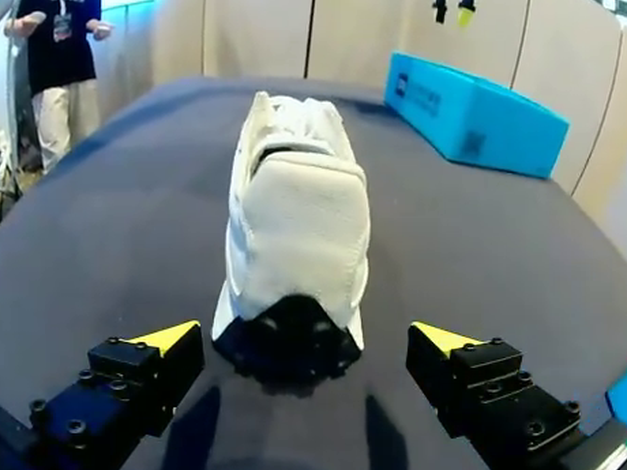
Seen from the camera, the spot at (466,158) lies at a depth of 424 mm.
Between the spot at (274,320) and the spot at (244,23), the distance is 1880 mm.
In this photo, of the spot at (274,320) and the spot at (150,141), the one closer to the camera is the spot at (274,320).
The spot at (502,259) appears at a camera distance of 254 mm.
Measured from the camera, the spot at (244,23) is 1377 mm away.
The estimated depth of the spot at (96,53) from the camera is 1268 mm.
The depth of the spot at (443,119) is 428 mm.
